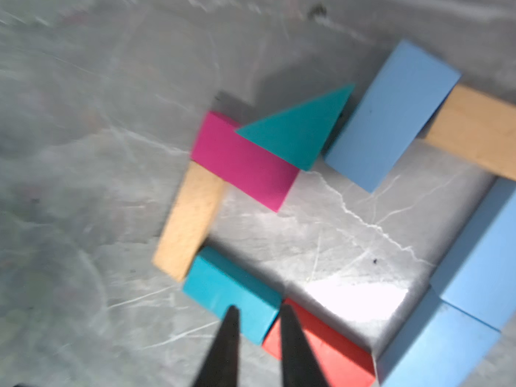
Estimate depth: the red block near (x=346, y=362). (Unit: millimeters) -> 138
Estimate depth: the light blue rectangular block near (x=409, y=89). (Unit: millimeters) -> 109
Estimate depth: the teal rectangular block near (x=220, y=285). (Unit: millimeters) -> 150
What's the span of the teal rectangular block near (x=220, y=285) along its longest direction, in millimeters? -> 57
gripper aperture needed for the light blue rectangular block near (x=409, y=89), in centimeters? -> 2.8
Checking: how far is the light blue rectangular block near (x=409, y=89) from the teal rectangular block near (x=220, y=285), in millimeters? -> 136
